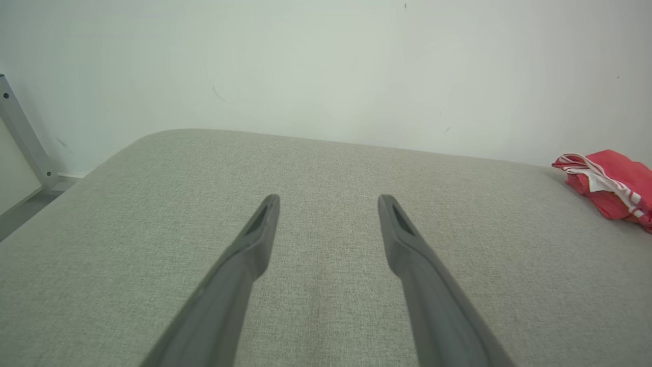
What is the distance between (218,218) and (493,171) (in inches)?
17.13

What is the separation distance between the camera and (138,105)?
581 millimetres

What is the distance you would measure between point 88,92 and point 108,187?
0.454 m

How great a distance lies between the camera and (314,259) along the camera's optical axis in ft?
0.742

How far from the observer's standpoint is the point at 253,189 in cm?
29.8

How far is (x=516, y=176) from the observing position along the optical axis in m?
0.413

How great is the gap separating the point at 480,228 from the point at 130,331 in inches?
13.29

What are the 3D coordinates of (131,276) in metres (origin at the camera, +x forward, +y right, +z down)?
(0.200, -0.158, 0.083)

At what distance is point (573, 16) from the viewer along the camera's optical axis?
47.8 centimetres

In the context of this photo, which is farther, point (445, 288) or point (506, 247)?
point (506, 247)

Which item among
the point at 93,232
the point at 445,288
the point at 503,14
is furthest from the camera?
the point at 503,14

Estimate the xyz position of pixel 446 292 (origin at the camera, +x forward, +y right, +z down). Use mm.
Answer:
(62, 31, 30)

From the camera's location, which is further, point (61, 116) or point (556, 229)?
point (61, 116)

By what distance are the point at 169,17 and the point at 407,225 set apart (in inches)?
24.81

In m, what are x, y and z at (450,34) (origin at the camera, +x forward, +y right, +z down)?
(0.504, 0.264, -0.293)

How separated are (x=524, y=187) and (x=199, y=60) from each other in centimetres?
65.9

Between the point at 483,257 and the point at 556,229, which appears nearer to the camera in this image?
the point at 483,257

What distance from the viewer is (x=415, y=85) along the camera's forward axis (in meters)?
0.557

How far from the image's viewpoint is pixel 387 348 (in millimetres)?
174

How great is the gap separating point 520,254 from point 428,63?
1.414ft

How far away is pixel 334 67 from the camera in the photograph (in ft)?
1.768

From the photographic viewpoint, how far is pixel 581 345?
18.6cm

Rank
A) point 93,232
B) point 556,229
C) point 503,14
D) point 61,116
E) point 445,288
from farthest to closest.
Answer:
point 61,116 > point 503,14 > point 556,229 > point 93,232 > point 445,288
